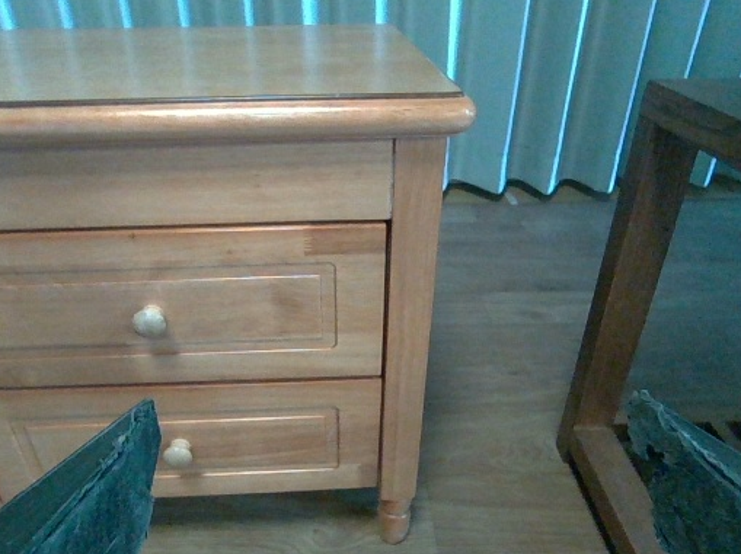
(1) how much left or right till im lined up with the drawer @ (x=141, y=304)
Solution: 16.6 centimeters left
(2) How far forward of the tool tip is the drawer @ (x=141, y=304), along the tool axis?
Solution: 31.4 centimeters
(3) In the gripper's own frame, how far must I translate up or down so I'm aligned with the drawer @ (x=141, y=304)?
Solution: 17.4 centimeters down
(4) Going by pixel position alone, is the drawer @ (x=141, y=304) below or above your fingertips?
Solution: above
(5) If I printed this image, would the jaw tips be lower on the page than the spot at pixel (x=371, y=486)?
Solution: no
